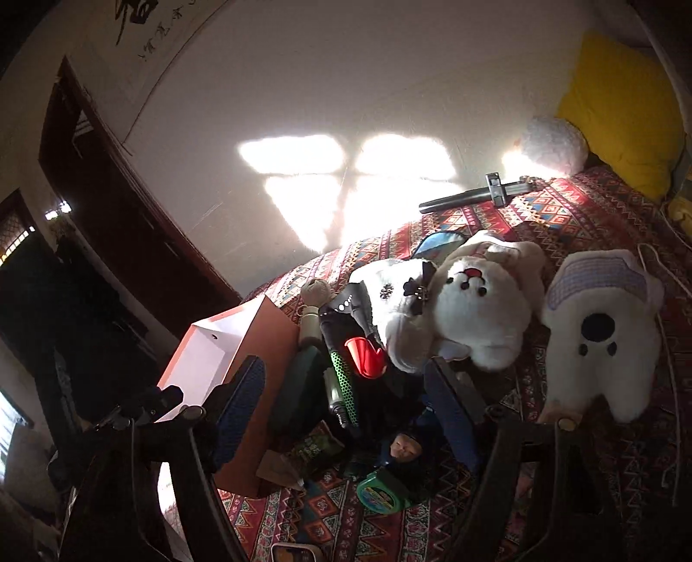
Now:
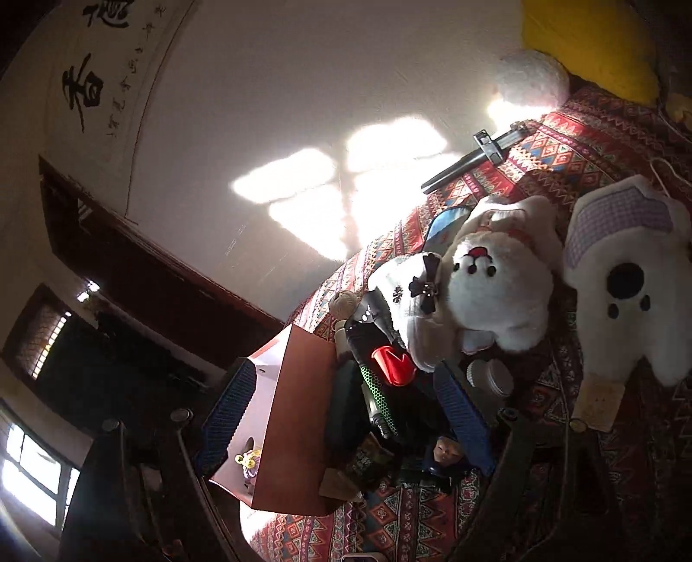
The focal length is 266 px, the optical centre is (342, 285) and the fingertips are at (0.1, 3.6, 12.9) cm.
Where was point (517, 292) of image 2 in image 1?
[501, 316]
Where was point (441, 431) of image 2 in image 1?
[400, 429]
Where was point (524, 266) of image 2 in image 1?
[512, 295]
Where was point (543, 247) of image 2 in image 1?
[528, 287]
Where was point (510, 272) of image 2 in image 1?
[499, 296]
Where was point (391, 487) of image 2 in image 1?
[337, 479]
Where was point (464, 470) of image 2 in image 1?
[418, 472]
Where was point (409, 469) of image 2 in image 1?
[360, 463]
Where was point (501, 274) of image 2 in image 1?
[490, 296]
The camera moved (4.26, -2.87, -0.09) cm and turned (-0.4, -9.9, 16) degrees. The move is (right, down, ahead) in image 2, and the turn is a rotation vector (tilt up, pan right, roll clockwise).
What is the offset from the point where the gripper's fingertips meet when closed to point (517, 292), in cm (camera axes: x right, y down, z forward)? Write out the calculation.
Same point in image 1: (501, 316)
Lens distortion: large, but it has little effect on this depth
Corrected for the turn = (501, 316) rotated by (0.4, 9.9, -16) degrees = (573, 260)
Shift in x = 573 − 517 = 56 px
Pixels from centre = 573 − 342 = 231 px
Depth = (focal length × move right − pixels from centre × move ahead) ÷ shift = (266 × 4.26 − 231 × (-0.09)) ÷ 56 = (1133.16 − (-20.79)) ÷ 56 = 1153.95 ÷ 56 = 20.6 cm
Right of the camera ≈ 16.1 cm
Down from the camera ≈ 0.6 cm
Offset = (right, down, depth) − fingertips = (16.1, 0.6, 20.6) − (0.1, 3.6, 12.9) = (16.0, -3.0, 7.7) cm
Is that point where the fingertips would close? no
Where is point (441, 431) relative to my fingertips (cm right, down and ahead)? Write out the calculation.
Same point in image 1: (400, 429)
Lens distortion: large, but it has little effect on this depth
Corrected for the turn = (400, 429) rotated by (0.4, 9.9, -16) degrees = (490, 407)
Shift in x = 490 − 441 = 49 px
Pixels from centre = 490 − 342 = 148 px
Depth = (focal length × move right − pixels from centre × move ahead) ÷ shift = (266 × 4.26 − 148 × (-0.09)) ÷ 49 = (1133.16 − (-13.32)) ÷ 49 = 1146.48 ÷ 49 = 23.4 cm
Right of the camera ≈ 10.3 cm
Down from the camera ≈ 15.3 cm
Offset = (right, down, depth) − fingertips = (10.3, 15.3, 23.4) − (0.1, 3.6, 12.9) = (10.2, 11.7, 10.5) cm
Is that point where the fingertips would close? no
